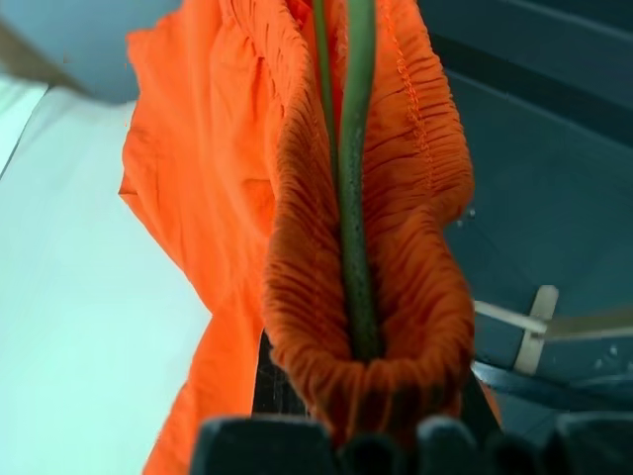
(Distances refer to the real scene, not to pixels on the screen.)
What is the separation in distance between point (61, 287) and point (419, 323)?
1.239 ft

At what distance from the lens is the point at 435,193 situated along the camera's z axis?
97mm

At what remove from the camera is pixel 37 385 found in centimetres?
33.2

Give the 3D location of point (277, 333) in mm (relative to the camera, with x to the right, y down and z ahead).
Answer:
(-7, 19, 75)

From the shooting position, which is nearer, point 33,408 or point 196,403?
point 196,403

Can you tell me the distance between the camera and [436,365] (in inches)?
2.77

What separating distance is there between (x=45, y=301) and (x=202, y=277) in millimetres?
215

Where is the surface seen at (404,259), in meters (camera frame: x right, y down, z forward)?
(0.020, 0.006, 0.086)

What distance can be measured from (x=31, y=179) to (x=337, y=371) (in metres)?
0.469

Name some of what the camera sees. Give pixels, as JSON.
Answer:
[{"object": "thin grey-olive wire hanger", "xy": [354, 198]}]

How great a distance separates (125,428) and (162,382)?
0.150 feet

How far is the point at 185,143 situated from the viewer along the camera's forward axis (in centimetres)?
26.6

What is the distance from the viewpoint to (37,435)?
317 millimetres

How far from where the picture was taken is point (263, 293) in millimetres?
81

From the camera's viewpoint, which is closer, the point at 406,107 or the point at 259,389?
the point at 259,389

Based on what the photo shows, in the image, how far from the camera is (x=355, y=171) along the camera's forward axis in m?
0.090

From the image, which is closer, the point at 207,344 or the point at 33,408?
the point at 207,344

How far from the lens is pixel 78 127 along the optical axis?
0.423 meters
